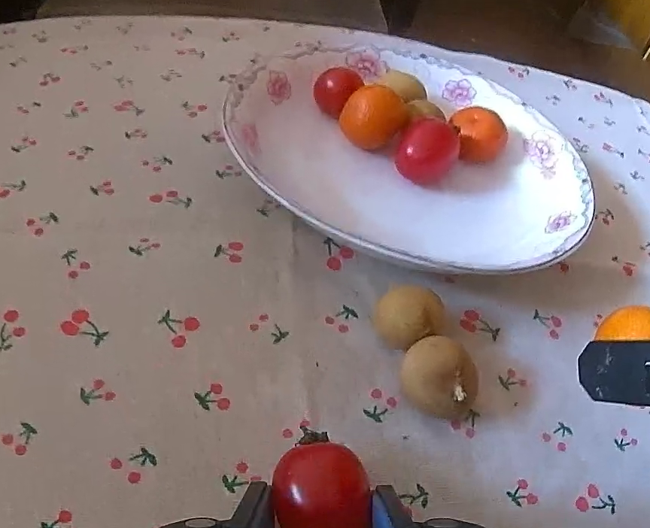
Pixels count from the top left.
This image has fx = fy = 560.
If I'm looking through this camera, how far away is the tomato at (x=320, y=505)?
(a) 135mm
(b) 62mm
a

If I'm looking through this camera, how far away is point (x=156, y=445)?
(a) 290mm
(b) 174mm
b

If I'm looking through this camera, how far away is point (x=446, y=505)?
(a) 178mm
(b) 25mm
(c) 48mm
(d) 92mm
a

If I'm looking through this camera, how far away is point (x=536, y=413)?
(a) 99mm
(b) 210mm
b

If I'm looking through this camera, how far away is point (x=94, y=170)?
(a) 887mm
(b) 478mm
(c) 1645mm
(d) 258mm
d

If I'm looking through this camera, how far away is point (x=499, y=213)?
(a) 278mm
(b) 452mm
a

